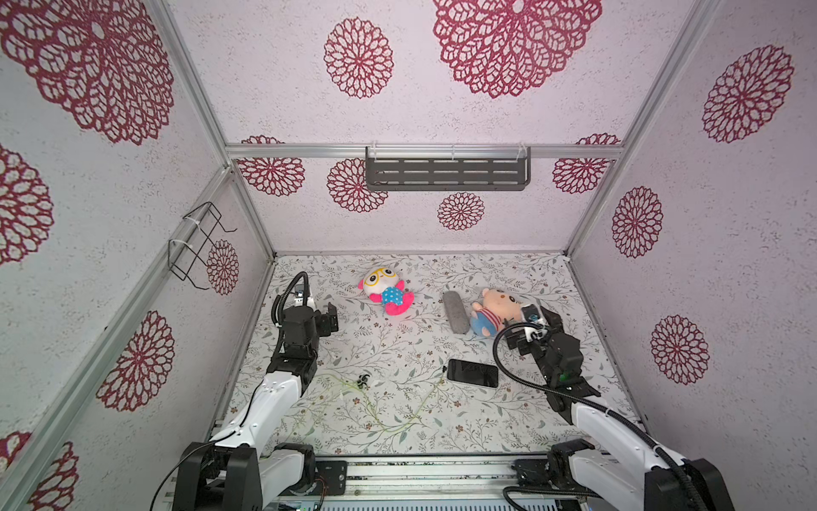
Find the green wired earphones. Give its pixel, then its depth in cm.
(362, 382), 89.8 cm
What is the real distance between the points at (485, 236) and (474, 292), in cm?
25.2
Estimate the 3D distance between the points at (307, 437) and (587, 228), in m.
1.15
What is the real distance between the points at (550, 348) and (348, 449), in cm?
54.8
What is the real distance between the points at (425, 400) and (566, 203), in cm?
83.2
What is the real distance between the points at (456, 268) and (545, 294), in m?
0.33
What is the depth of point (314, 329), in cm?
67.3
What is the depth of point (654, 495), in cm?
42.6
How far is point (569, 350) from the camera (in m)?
0.63
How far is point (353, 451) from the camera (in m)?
0.80
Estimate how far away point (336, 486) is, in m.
0.74
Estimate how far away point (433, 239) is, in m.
1.25
